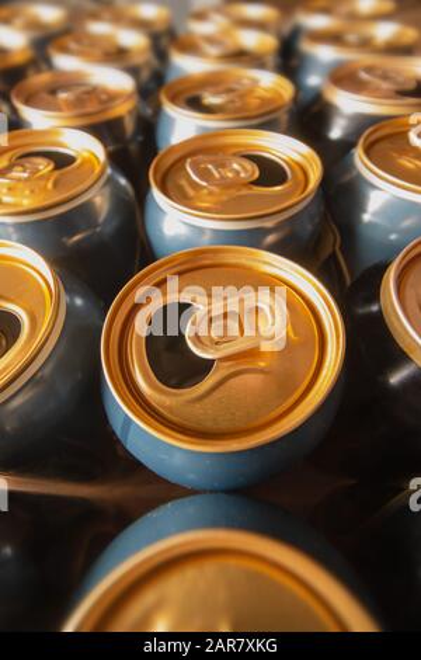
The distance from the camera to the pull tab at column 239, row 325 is 172 mm.
